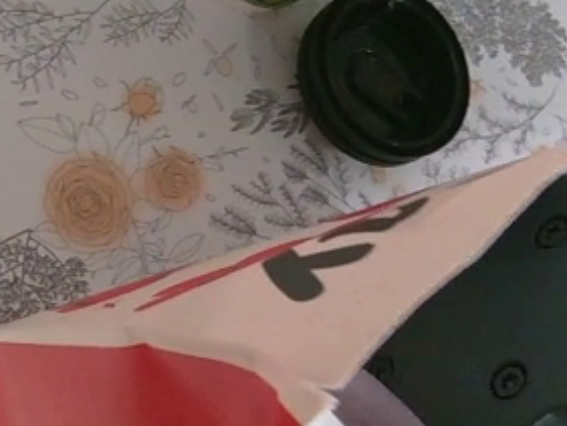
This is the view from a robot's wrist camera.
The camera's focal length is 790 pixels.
**Question:** Depth to the spot at pixel (493,277), please. (Unit: inches) Answer in a sentence.
**Answer:** The range from the camera to the spot at pixel (493,277) is 5.4 in.

**Question:** Estimate the real-world distance between the spot at pixel (366,11) and the spot at pixel (493,277). (Unit: inches) Answer in a sentence.
**Answer:** The distance from the spot at pixel (366,11) to the spot at pixel (493,277) is 11.3 in.

**Question:** Estimate depth: the spot at pixel (561,261). (Unit: inches) Answer in a sentence.
**Answer:** The estimated depth of the spot at pixel (561,261) from the camera is 5.1 in.

**Question:** I'd like to know which is nearer the camera: the spot at pixel (493,406) or the spot at pixel (366,11). Answer in a sentence.
**Answer:** Of the spot at pixel (493,406) and the spot at pixel (366,11), nearest the camera position is the spot at pixel (493,406).

**Question:** At what distance from the camera does the spot at pixel (461,37) appear in inches? Answer in a sentence.
**Answer:** The camera sees the spot at pixel (461,37) at a depth of 18.9 in.

**Question:** how far the spot at pixel (461,37) from the spot at pixel (561,261)
(Unit: inches) Answer in a sentence.
**Answer:** Between the spot at pixel (461,37) and the spot at pixel (561,261), the distance is 14.6 in.

